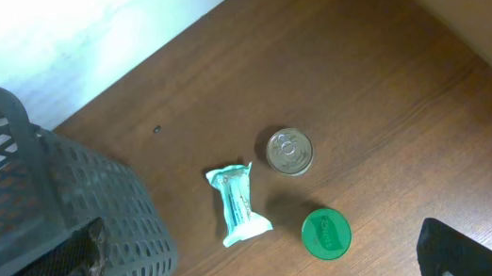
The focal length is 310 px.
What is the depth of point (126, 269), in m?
0.322
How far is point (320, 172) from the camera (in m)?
0.506
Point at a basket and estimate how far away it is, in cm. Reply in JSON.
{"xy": [44, 185], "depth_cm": 27.7}
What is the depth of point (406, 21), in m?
0.551
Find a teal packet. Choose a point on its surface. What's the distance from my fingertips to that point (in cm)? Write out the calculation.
Where the fingertips would meet: pixel (264, 233), depth ~ 9.5 cm
Teal packet: pixel (247, 224), depth ~ 45.6 cm
Ahead = object depth - fingertip depth = 45.6 - 9.5 = 36.1 cm
Right of the fingertips ~ -2.6 cm
Down from the fingertips ~ 11.9 cm
Distance = sqrt(ahead**2 + right**2 + down**2) = sqrt(36.1**2 + (-2.6)**2 + 11.9**2) = 38.1 cm
